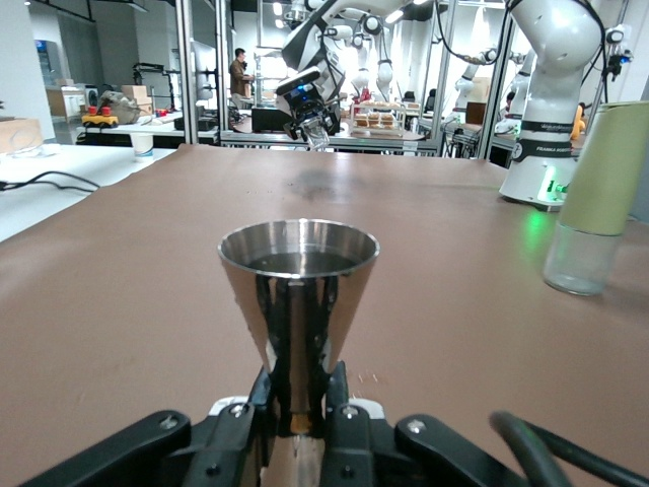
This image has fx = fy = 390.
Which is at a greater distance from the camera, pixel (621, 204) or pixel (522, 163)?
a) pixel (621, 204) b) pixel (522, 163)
b)
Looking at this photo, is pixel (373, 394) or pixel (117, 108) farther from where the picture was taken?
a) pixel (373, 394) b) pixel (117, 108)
b)
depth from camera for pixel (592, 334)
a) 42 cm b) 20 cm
a)
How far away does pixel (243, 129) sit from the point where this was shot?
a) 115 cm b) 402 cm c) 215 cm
c)
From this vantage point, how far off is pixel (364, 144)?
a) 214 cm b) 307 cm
a)
